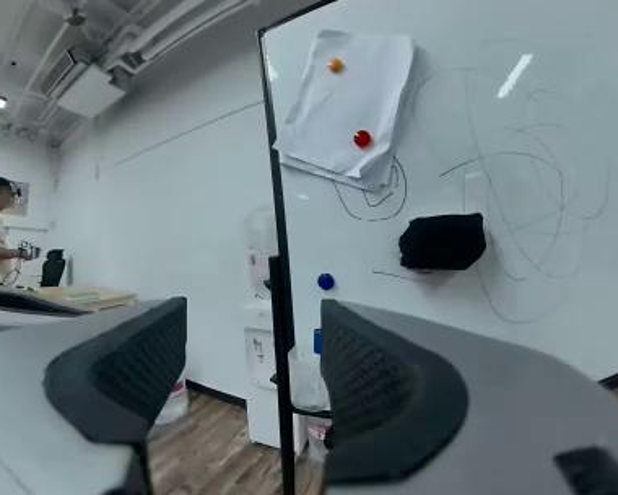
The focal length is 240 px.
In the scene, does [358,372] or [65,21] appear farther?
[65,21]

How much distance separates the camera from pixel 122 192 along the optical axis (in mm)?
2043

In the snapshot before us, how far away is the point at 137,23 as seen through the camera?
125.8 centimetres

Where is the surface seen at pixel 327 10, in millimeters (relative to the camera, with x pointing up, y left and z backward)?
(534, -78, -413)

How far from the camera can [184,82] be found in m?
1.730

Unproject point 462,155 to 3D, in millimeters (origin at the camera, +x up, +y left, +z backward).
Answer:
(136, -263, -377)

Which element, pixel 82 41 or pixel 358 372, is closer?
pixel 358 372

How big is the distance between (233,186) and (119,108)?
7.288 ft

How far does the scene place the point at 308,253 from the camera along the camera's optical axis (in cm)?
47.3

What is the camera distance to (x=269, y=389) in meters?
1.293

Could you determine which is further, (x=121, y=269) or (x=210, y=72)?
(x=121, y=269)

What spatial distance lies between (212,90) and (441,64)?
191.2 centimetres

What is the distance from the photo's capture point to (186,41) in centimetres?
170.7

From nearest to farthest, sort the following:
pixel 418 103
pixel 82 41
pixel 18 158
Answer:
pixel 418 103 → pixel 82 41 → pixel 18 158

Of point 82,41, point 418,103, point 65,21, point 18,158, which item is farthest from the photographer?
point 18,158

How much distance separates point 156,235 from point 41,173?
11.370ft

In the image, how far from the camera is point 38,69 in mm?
1086

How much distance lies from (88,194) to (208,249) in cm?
228.0

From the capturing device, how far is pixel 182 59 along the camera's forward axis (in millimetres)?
1735

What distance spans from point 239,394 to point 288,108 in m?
1.827

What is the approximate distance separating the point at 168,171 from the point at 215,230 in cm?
77.5

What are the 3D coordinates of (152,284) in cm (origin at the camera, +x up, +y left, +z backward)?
(-38.4, 132.8, -189.7)

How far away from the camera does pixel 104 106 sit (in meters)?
1.991
